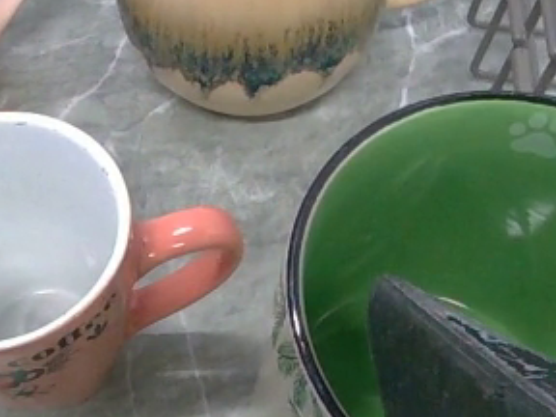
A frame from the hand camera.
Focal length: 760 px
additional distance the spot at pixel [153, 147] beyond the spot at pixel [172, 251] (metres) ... 0.099
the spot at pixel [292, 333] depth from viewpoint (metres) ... 0.151
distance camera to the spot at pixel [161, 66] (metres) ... 0.272
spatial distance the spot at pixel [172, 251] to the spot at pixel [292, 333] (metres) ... 0.060
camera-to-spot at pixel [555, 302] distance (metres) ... 0.225
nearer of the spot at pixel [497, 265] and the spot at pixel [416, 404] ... spot at pixel [416, 404]
